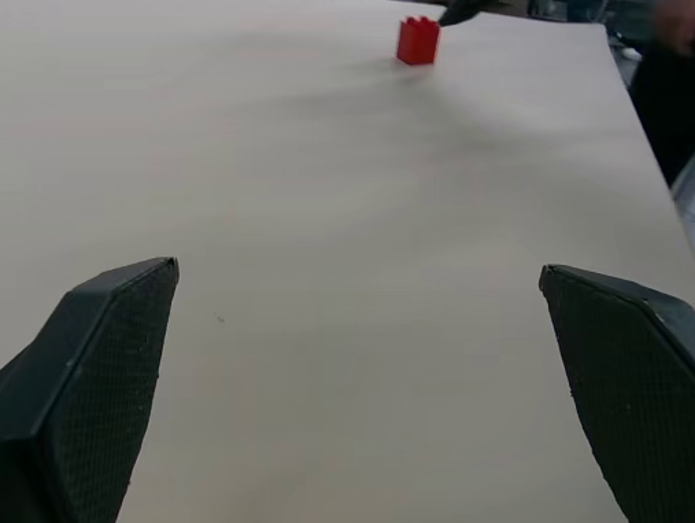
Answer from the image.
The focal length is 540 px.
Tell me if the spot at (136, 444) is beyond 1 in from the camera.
yes

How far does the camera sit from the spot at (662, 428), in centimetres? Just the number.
7.0

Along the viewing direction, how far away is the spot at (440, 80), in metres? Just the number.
0.523

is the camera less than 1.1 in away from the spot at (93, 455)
no

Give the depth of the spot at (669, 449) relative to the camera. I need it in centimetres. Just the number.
6.9

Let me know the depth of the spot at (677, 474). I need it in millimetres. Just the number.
67

